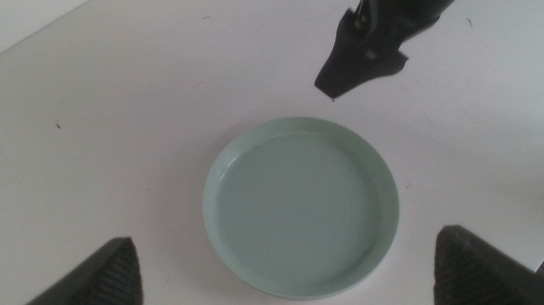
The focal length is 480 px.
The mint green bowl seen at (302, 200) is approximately one hundred eighty-six millimetres in width.
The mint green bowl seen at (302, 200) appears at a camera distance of four hundred ninety-two millimetres.
